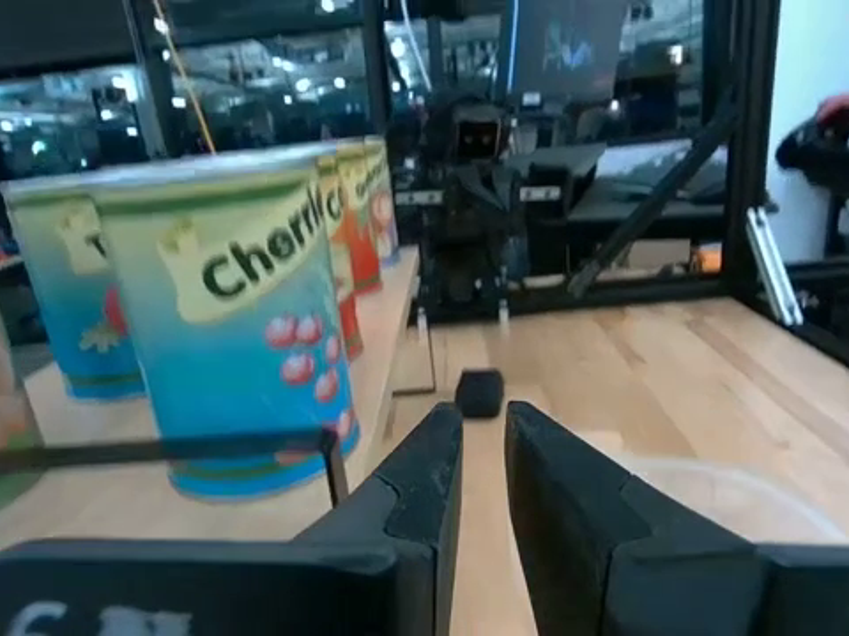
Need to align with the can located at column 214, row 227: what's my horizontal and vertical correction (centimeters)? Answer in JSON. Use signs: + is right and down. -> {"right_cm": -6.6, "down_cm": -2.8}
Is 20 cm more than the distance from the fingertips to the small black block? Answer in JSON. -> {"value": false}
gripper pushed 10 cm where it points... still short of the can located at column 214, row 227? Answer in JSON. -> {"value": false}
